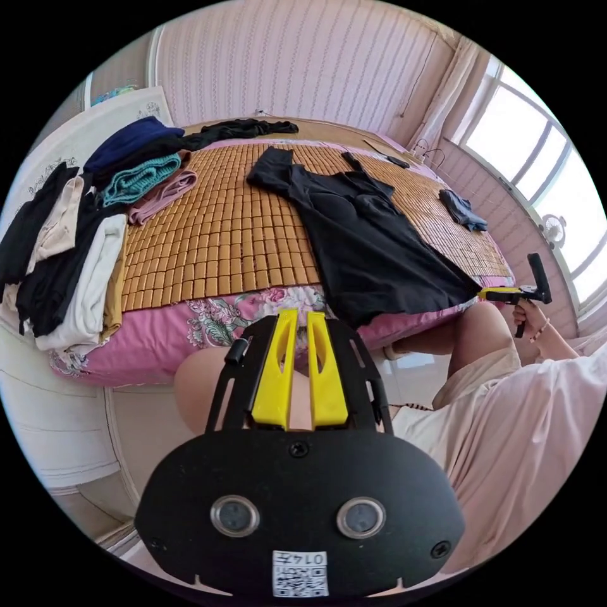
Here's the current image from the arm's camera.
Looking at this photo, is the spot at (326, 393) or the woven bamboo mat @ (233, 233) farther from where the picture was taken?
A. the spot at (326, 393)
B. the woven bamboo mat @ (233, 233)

B

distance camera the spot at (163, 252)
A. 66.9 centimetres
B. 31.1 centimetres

B

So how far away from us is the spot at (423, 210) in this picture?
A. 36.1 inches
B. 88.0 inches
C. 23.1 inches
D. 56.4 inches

C

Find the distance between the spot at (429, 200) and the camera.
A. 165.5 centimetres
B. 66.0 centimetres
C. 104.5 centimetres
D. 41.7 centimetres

B

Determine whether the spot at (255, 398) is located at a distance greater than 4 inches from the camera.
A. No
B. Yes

A

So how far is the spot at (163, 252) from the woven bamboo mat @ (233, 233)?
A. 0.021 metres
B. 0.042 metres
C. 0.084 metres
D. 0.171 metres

D

